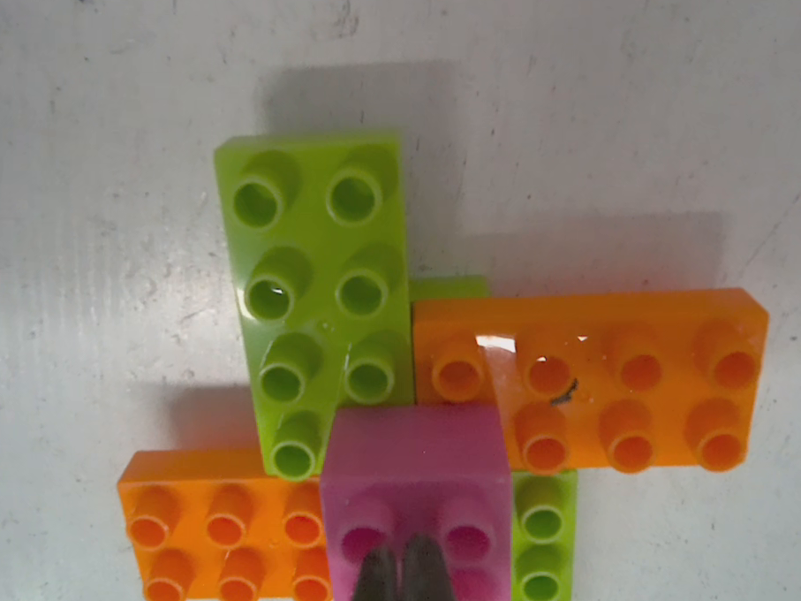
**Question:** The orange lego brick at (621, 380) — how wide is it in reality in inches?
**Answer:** roughly 1.2 in

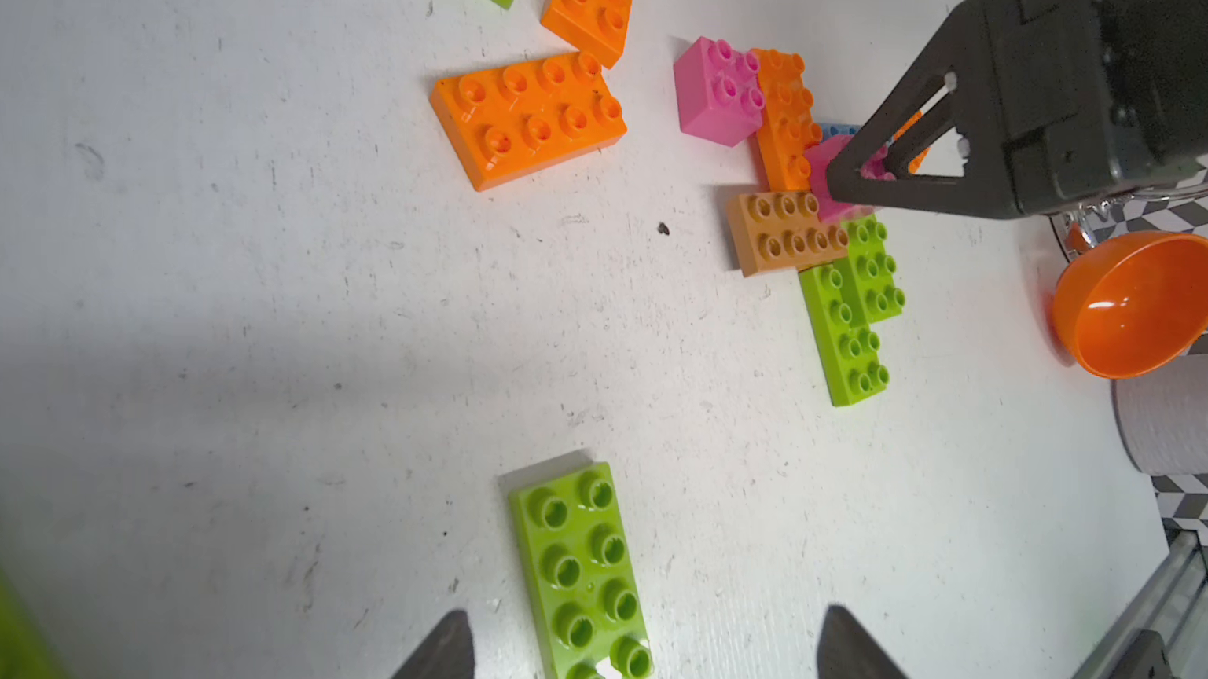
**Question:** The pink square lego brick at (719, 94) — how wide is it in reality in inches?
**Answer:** roughly 1.4 in

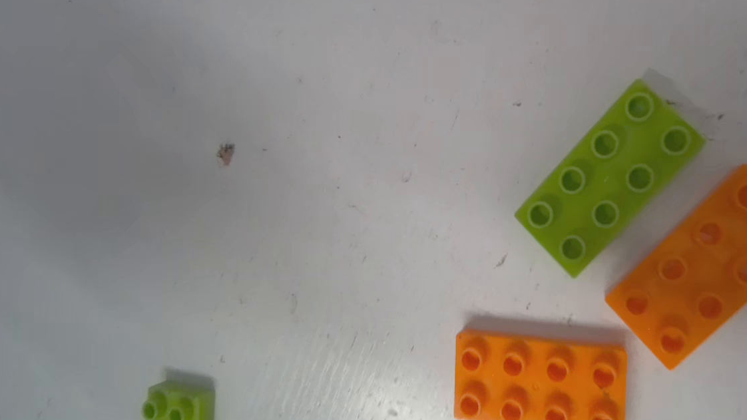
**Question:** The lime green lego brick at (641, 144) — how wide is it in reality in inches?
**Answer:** roughly 1.2 in

